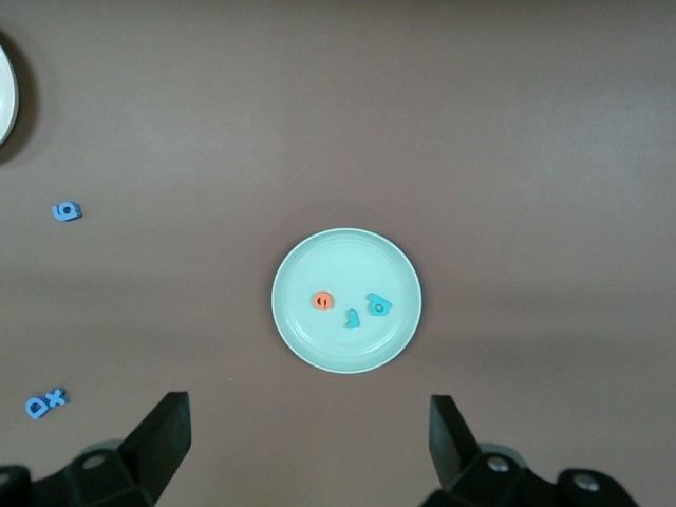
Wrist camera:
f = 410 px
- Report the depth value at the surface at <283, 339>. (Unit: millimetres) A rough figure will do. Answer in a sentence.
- By my estimate, the surface at <283, 339> is 551mm from the camera.
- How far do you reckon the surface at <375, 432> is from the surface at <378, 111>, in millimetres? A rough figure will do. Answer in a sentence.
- The surface at <378, 111> lies at a distance from the surface at <375, 432> of about 448mm.
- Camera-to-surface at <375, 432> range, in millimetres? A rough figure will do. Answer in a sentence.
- Relative to the camera, the surface at <375, 432> sits at a depth of 590mm.
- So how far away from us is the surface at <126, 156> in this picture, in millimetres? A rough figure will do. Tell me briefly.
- The scene depth at the surface at <126, 156> is 555mm.
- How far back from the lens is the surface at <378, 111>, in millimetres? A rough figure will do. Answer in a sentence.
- In this image, the depth of the surface at <378, 111> is roughly 530mm.
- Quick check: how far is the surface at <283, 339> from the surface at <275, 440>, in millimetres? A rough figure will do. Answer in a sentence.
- The actual distance between the surface at <283, 339> and the surface at <275, 440> is close to 169mm.
